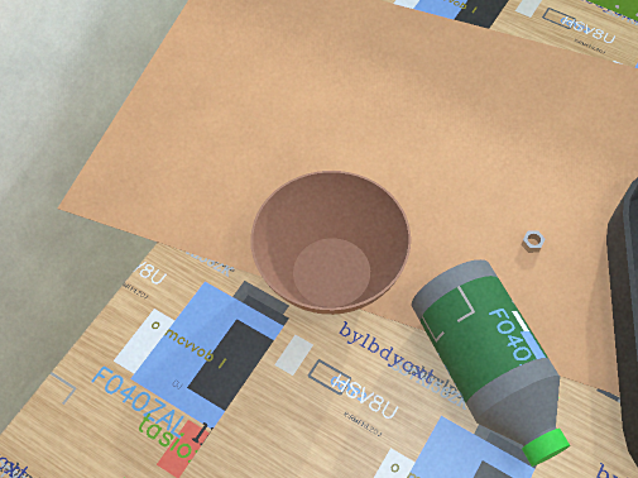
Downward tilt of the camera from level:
60°
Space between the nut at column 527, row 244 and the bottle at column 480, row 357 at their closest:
56 millimetres
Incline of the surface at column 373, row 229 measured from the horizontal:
61°
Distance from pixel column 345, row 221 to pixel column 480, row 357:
170 millimetres
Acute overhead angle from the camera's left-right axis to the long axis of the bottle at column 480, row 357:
66°
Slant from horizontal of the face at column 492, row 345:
13°
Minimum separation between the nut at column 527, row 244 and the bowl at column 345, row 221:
111 millimetres
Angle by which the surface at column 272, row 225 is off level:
67°
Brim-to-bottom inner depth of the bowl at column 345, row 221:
57 millimetres
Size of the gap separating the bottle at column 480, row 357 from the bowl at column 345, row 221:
18 millimetres
